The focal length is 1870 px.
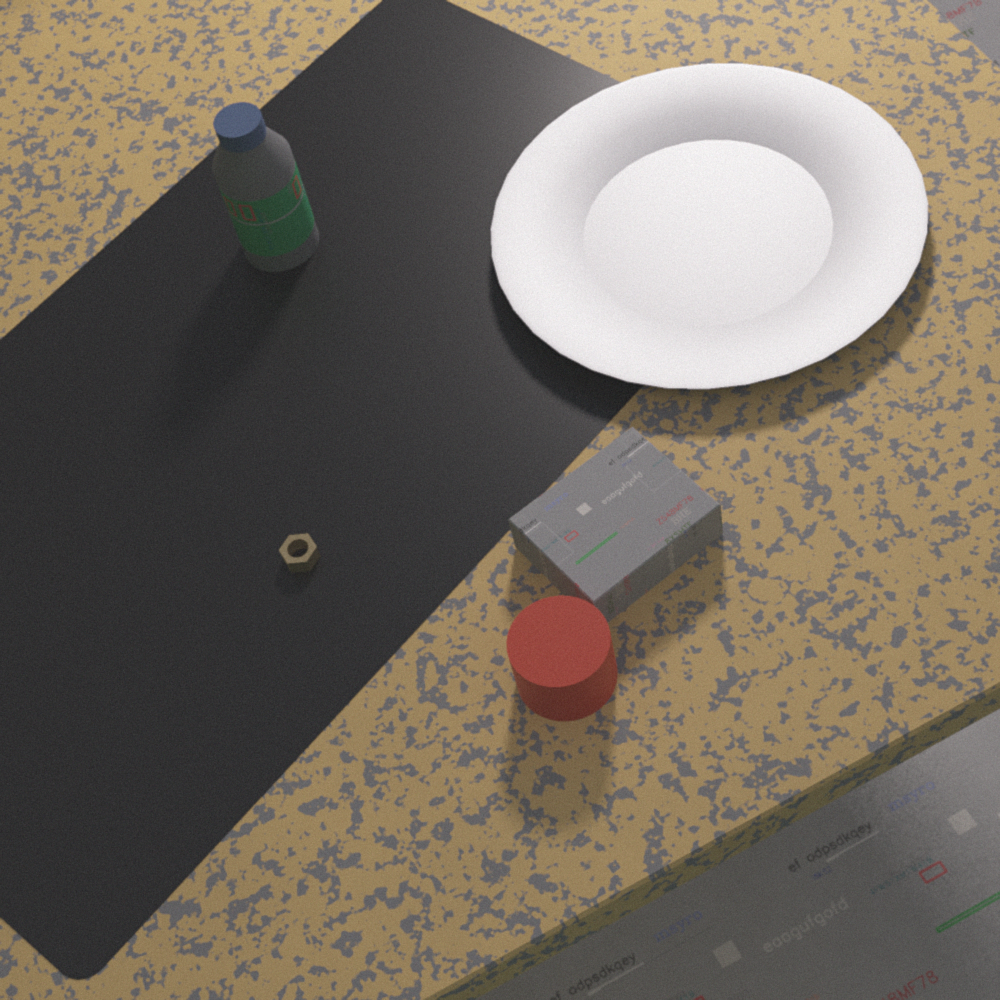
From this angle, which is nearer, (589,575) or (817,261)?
(589,575)

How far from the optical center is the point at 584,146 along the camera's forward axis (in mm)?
1213

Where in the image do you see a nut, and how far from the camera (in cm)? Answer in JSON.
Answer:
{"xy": [296, 545], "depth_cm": 107.7}

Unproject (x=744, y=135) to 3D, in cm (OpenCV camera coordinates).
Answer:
(15.8, -23.6, 120.6)

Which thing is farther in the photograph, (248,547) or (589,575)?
(248,547)

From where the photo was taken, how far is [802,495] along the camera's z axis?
1051 millimetres

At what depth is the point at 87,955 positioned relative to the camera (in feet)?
3.142

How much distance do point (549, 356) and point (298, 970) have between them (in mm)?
401

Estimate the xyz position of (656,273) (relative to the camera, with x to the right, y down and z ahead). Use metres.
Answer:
(0.097, -0.140, 1.153)

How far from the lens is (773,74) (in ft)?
3.995

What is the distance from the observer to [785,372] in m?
1.080

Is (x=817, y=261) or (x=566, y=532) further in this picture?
(x=817, y=261)

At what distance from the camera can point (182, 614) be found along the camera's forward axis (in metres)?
1.068

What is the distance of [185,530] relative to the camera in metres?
1.101

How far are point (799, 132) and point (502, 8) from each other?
25.2cm

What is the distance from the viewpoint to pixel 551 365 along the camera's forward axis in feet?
3.707

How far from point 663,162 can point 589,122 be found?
5.8 cm

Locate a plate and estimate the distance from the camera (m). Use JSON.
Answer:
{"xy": [709, 226], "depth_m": 1.168}

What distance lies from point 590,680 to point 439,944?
15.4 centimetres
